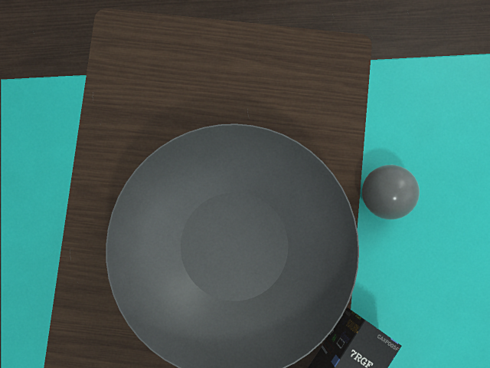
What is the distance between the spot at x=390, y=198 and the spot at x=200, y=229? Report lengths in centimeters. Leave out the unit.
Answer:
19.8
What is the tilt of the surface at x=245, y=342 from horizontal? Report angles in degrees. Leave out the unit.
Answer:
45
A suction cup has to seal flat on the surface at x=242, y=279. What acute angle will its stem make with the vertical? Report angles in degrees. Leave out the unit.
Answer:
0
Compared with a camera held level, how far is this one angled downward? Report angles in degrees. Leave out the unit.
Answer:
84
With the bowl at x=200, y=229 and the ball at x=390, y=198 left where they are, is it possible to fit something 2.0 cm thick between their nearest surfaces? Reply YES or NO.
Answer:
YES
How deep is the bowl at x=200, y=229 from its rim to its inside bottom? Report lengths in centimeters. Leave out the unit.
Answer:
7.4
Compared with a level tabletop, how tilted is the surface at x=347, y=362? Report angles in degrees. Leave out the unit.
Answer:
0
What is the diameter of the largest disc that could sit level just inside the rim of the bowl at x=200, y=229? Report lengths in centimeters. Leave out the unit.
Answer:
23.0
